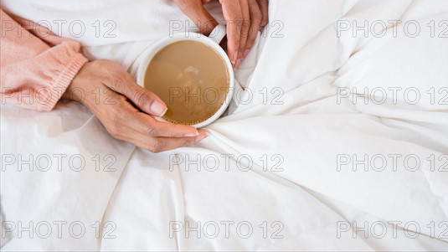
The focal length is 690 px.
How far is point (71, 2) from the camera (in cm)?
72.9
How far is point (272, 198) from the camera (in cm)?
68.8
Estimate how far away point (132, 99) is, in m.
0.707
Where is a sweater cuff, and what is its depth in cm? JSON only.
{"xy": [63, 81], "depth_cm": 71.4}
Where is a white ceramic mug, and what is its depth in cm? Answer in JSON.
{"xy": [200, 38], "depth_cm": 74.4}
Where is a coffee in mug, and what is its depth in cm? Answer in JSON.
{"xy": [188, 80], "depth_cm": 74.5}
